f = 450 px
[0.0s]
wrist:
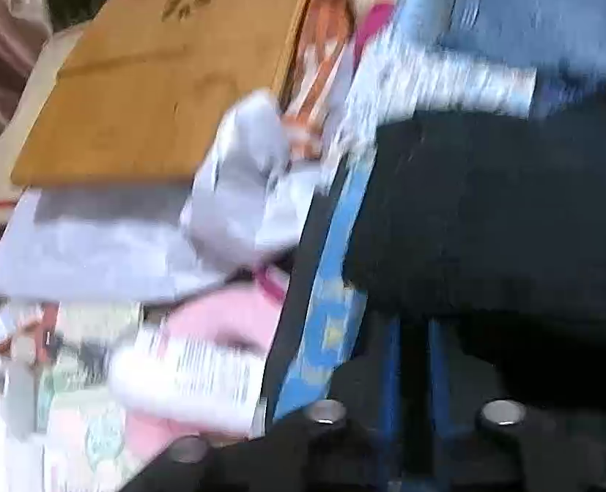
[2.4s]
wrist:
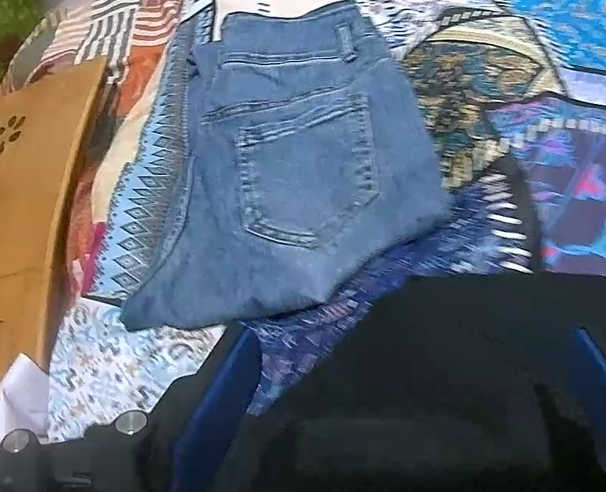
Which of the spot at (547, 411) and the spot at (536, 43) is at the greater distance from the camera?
The spot at (536, 43).
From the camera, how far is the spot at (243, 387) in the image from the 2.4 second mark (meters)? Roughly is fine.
Maybe 0.11 m.
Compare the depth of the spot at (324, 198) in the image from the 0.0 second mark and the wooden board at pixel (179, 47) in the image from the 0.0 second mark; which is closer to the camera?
It looks like the spot at (324, 198) in the image from the 0.0 second mark is nearer.
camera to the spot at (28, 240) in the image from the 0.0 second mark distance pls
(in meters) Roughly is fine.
I'd say 0.52 m.
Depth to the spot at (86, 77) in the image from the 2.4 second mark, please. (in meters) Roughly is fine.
That's 0.58 m.
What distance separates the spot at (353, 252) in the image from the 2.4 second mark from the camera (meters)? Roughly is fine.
The camera is 0.28 m from the spot at (353, 252) in the image from the 2.4 second mark.
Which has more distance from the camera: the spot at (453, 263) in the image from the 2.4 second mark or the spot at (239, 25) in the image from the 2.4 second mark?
The spot at (239, 25) in the image from the 2.4 second mark is further.
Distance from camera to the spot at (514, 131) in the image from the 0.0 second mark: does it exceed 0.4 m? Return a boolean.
false
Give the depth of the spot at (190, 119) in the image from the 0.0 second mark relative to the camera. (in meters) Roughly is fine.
The spot at (190, 119) in the image from the 0.0 second mark sits about 0.40 m away.
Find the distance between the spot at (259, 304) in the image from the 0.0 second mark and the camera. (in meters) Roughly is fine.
0.36 m, roughly.
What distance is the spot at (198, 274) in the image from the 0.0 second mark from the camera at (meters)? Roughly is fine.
0.42 m or so.
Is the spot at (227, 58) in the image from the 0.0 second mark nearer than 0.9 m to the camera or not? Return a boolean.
true
